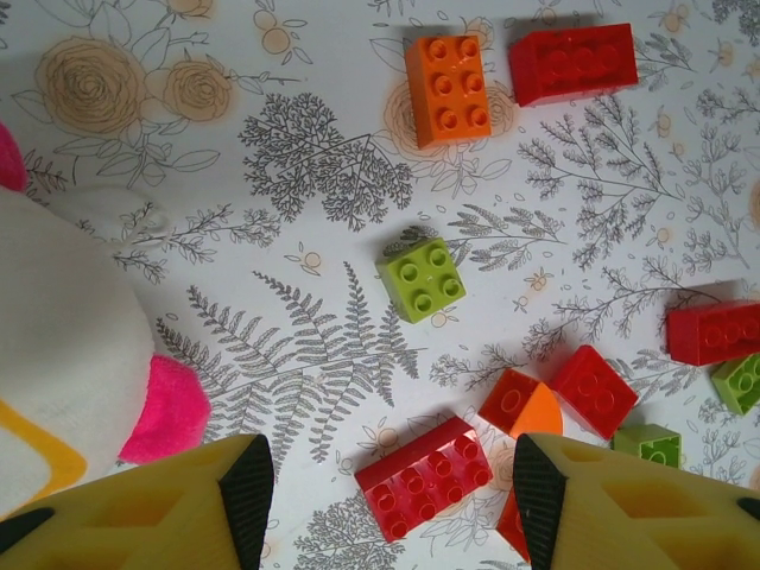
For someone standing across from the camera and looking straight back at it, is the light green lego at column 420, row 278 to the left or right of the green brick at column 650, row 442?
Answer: right
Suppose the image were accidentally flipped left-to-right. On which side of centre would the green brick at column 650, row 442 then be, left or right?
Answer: left
